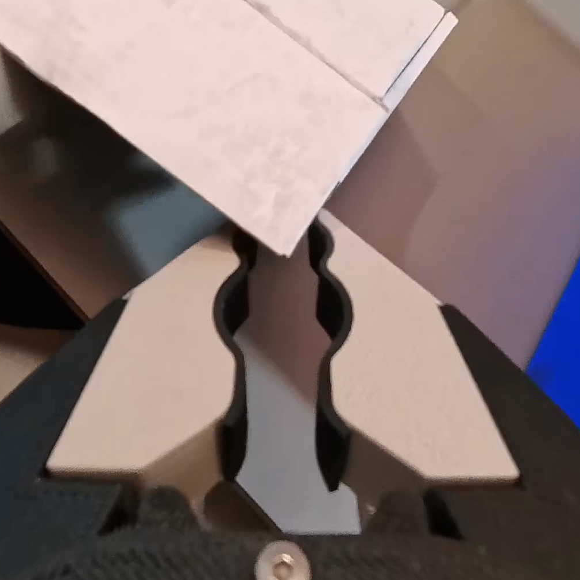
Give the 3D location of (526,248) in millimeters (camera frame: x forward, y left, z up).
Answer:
(235, -120, 23)

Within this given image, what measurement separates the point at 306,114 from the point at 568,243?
19.2 cm

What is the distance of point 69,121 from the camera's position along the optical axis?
0.593ft

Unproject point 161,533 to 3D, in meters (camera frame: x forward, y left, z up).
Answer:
(0.056, 0.015, -0.028)

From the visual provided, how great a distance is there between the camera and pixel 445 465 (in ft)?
0.221

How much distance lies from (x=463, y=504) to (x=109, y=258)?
0.148 meters

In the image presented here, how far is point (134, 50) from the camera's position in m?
0.108

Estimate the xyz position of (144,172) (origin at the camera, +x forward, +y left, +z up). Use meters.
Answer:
(0.185, 0.060, 0.050)

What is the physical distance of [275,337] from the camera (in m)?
0.185

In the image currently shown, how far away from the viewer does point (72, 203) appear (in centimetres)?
17.3

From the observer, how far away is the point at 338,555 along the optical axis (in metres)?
0.054

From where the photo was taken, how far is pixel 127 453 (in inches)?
2.66

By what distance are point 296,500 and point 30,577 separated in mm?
131

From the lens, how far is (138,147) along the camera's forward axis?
105mm

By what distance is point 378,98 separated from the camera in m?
0.129
